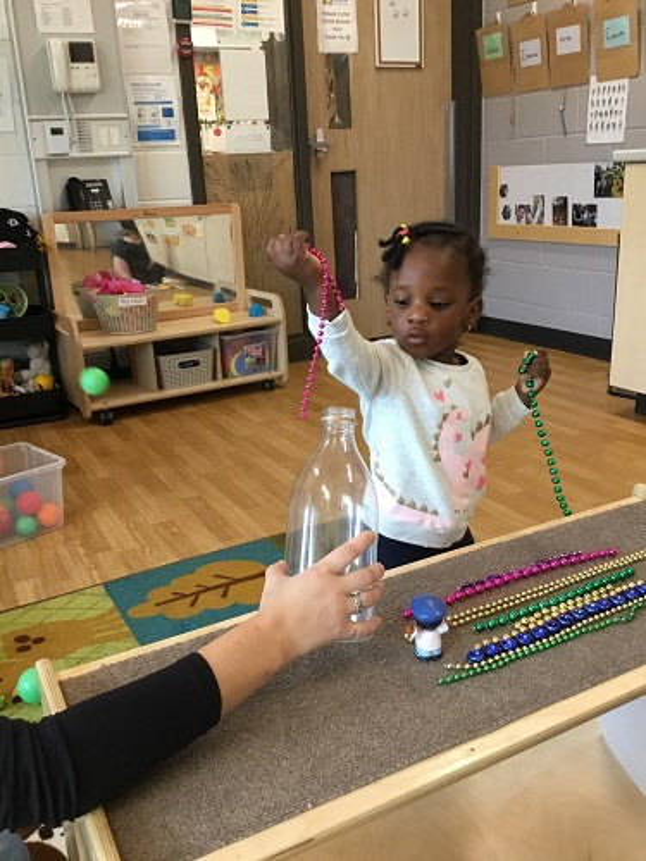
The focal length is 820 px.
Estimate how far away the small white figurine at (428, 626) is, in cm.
86.9
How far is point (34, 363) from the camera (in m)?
3.486
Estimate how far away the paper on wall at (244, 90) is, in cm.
385.2
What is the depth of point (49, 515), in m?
2.381
